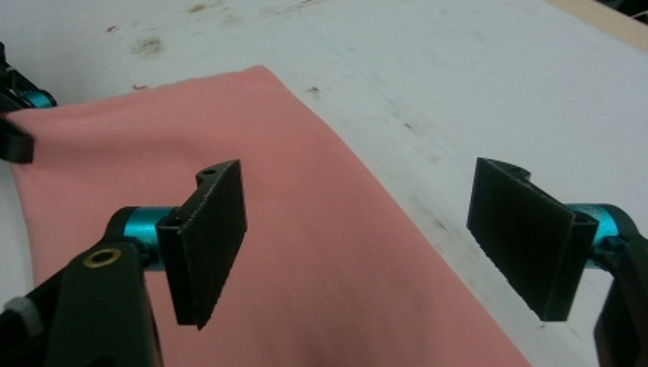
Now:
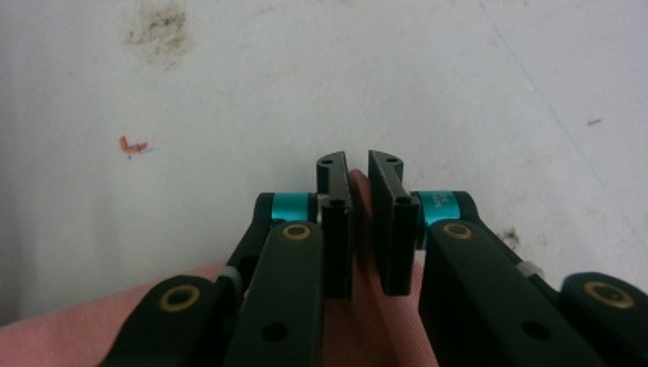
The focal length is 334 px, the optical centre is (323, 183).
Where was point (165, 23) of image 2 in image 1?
[150, 43]
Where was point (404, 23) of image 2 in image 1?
[266, 28]
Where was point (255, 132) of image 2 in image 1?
[198, 74]
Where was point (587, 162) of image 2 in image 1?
[348, 61]
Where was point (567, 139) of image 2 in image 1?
[339, 56]
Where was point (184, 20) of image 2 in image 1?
[159, 41]
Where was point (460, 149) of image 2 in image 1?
[292, 65]
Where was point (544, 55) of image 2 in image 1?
[330, 30]
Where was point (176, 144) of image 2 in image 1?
[160, 83]
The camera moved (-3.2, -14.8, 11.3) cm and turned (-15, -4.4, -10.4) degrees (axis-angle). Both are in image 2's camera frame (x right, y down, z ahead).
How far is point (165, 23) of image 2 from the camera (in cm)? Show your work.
Match in image 1: (150, 43)
Lens distortion: small
Without the rotation = (150, 43) rotated by (15, 4.4, 10.4) degrees = (194, -100)
Disparity in y = -100 - 23 = -123 px
Pixels from centre = -100 - 183 = -283 px
Depth = (focal length * move down - pixels from centre * move ahead) / disparity = (334 * (-14.8) - (-283) * 11.3) / (-123) = (-4943.2 - (-3197.9)) / (-123) = -1745.3 / (-123) = 14.2 cm
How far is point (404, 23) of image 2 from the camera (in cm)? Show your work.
Match in image 1: (266, 28)
Lens distortion: small
Without the rotation = (266, 28) rotated by (15, 4.4, 10.4) degrees = (327, -101)
Disparity in y = -101 - 23 = -124 px
Pixels from centre = -101 - 183 = -284 px
Depth = (focal length * move down - pixels from centre * move ahead) / disparity = (334 * (-14.8) - (-284) * 11.3) / (-124) = (-4943.2 - (-3209.2)) / (-124) = -1734 / (-124) = 14.0 cm
